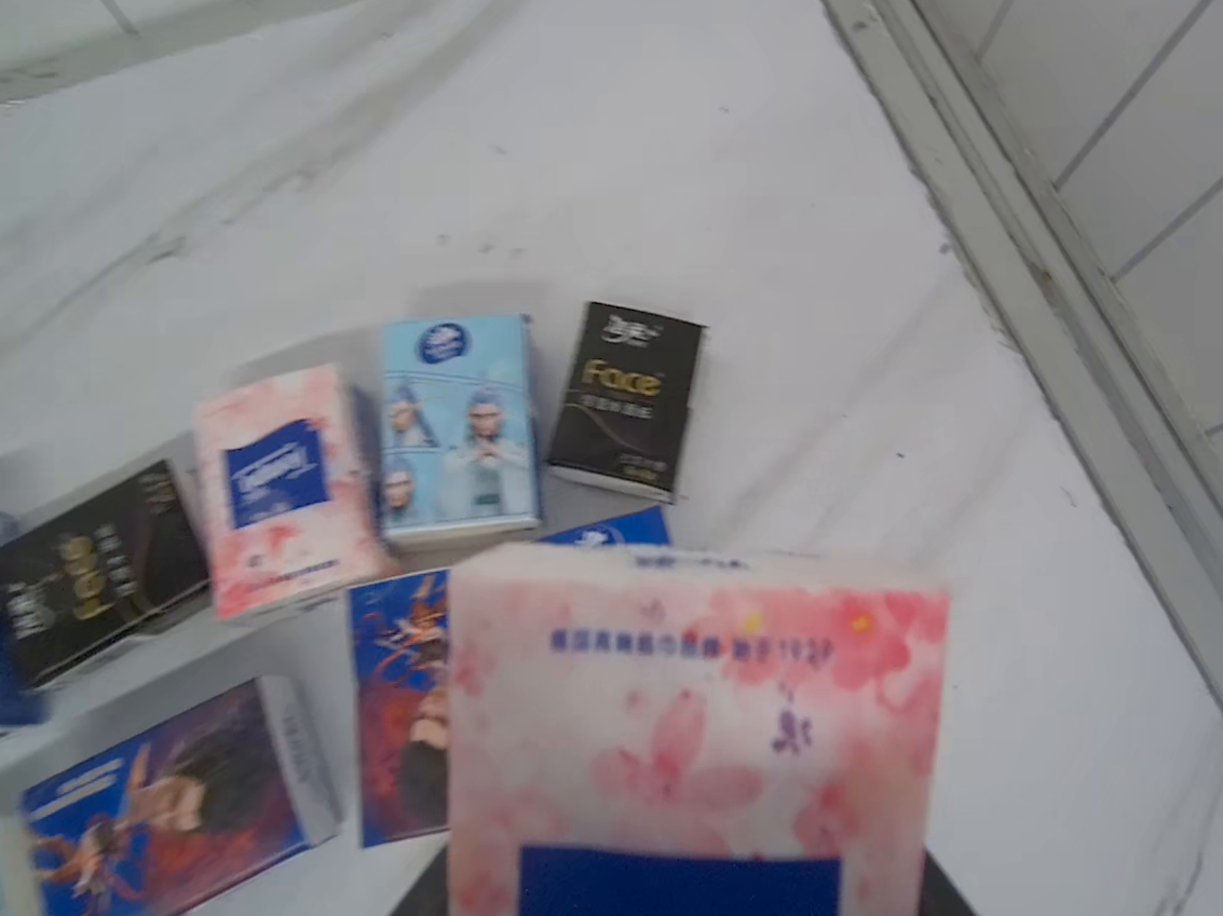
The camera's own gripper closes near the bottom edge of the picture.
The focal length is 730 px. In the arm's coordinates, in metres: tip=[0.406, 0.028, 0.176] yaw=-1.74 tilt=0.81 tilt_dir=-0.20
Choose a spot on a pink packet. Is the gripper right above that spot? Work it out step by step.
Pink packet: at (693, 703)
Spot straight below the gripper: (689, 877)
Offset right in the image ≈ -0.002 m
Offset up in the image ≈ 0.019 m
Image right, in the arm's axes = (cos(yaw), sin(yaw)) = (cos(-1.74), sin(-1.74)) = (-0.168, -0.986)
Image up, in the arm's axes = (-sin(yaw), cos(yaw)) = (0.986, -0.168)
Move = offset right × image right + offset up × image up = -0.002 × (-0.168, -0.986) + 0.019 × (0.986, -0.168) = (0.019, -0.001) m
New position = tip + move = (0.406, 0.028) + (0.019, -0.001) = (0.425, 0.027) m
Length of the move = √(0.019² + (-0.001)²) = 0.019 m
Lined up (within 0.02 m)? 0.019 < 0.02, so yes
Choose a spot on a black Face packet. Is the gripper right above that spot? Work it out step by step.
Black Face packet: at (621, 425)
Spot straight below the gripper: (689, 877)
Offset right in the image ≈ -0.021 m
Offset up in the image ≈ 0.116 m
Image right, in the arm's axes = (cos(yaw), sin(yaw)) = (cos(-1.74), sin(-1.74)) = (-0.168, -0.986)
Image up, in the arm's axes = (-sin(yaw), cos(yaw)) = (0.986, -0.168)
Move = offset right × image right + offset up × image up = -0.021 × (-0.168, -0.986) + 0.116 × (0.986, -0.168) = (0.118, 0.001) m
New position = tip + move = (0.406, 0.028) + (0.118, 0.001) = (0.524, 0.029) m
Length of the move = √(0.118² + 0.001²) = 0.118 m
Lined up (within 0.02 m)? 0.118 ≥ 0.02, so no
